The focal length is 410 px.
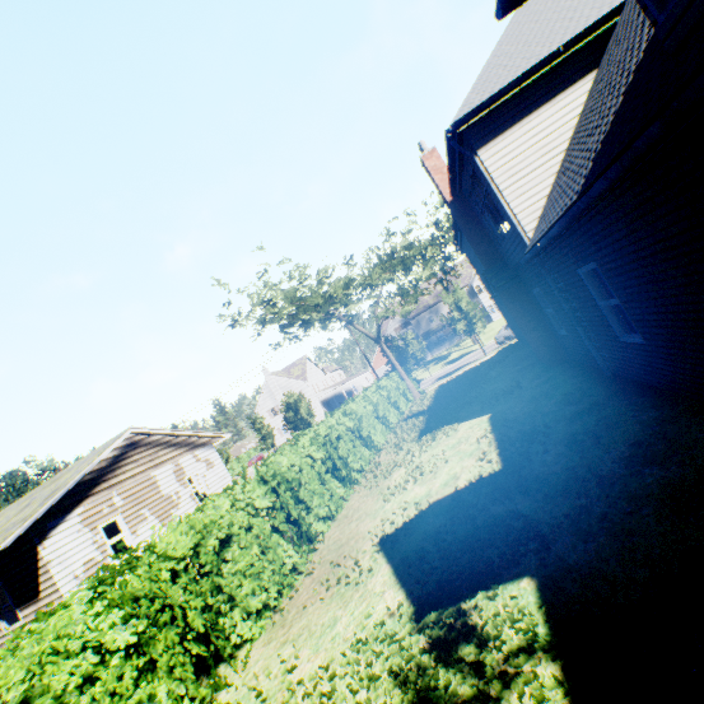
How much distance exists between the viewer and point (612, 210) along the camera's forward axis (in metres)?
5.17

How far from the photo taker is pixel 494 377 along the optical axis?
693 inches

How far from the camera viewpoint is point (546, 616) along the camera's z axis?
12.8 ft

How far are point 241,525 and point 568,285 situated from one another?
338 inches

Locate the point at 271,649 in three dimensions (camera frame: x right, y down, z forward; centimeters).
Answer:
(-125, 470, 644)

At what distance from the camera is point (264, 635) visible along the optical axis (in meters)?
7.05

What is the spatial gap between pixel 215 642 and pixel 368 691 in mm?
3297

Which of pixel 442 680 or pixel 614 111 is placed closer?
pixel 442 680

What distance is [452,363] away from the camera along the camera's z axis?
4887 centimetres

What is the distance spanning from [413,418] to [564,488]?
14078 millimetres

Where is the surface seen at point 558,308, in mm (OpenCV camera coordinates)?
(5545, -1153, 10704)

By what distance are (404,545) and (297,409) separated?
118 feet

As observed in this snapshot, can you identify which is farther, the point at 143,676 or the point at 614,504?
the point at 143,676

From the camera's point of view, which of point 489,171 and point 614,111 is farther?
point 489,171

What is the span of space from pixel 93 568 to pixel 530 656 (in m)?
16.4

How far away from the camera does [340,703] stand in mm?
4449

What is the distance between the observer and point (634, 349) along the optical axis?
7147 millimetres

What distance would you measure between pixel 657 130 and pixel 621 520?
3.97 m

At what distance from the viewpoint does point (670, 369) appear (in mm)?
6202

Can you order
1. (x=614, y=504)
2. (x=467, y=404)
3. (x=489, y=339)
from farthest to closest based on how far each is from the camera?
(x=489, y=339), (x=467, y=404), (x=614, y=504)

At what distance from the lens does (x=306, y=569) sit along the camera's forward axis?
350 inches

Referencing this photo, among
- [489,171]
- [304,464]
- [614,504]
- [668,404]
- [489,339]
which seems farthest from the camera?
[489,339]

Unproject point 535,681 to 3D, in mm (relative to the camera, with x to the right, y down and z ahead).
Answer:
(1555, 2789, 3358)
